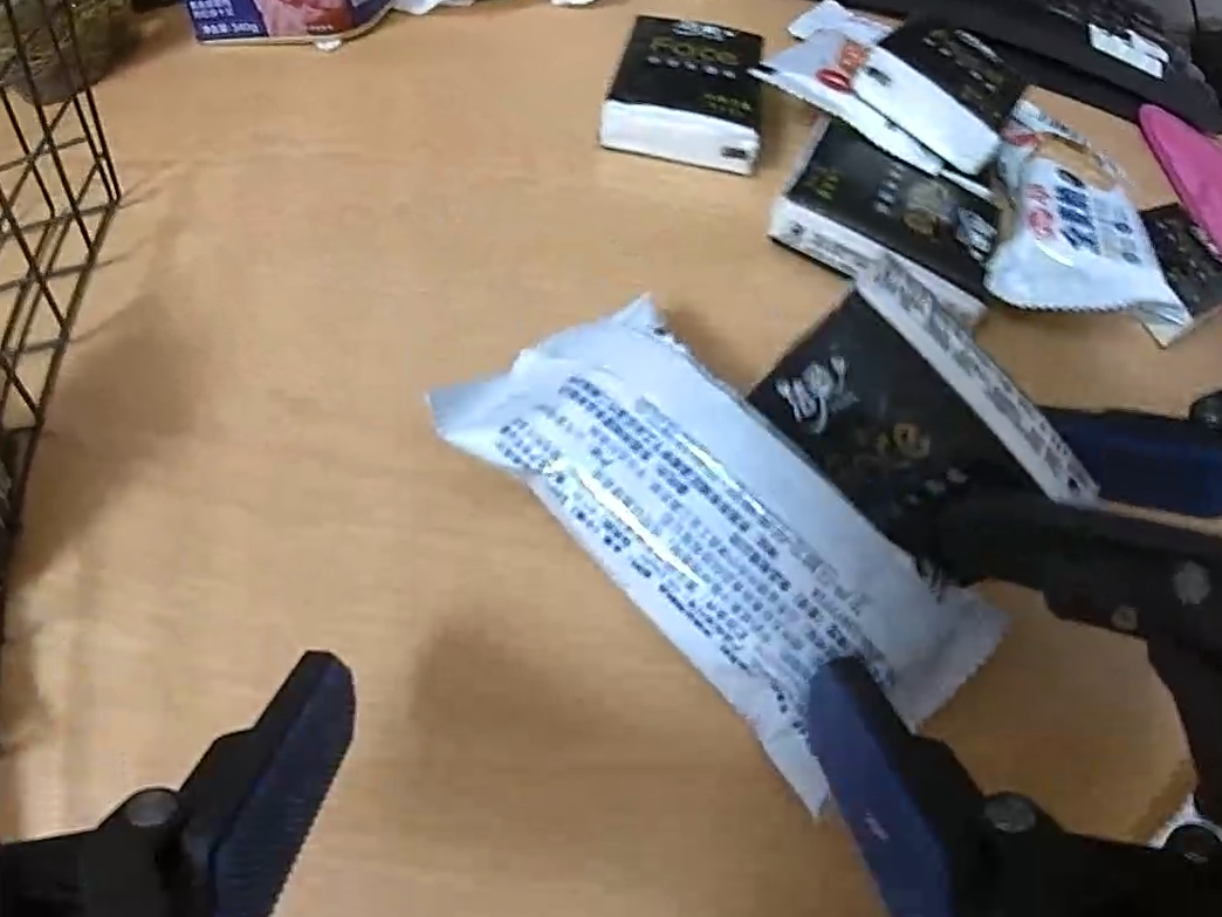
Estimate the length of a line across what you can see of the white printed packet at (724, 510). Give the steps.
Real size ≈ 4.0 cm
Edges: (633, 601), (790, 446)
Size in pixels = √((790 − 633)² + (601 − 446)²) = 221 px
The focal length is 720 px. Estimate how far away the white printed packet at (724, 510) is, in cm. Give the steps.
Depth = focal length × real size / size in pixels = 720 × 4.0 / 221 = 13.0 cm
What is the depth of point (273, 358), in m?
0.168
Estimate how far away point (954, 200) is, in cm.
17.7
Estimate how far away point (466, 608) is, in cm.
14.3
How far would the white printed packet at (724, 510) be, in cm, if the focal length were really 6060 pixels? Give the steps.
Depth = focal length × real size / size in pixels = 6060 × 4.0 / 221 = 109.7 cm
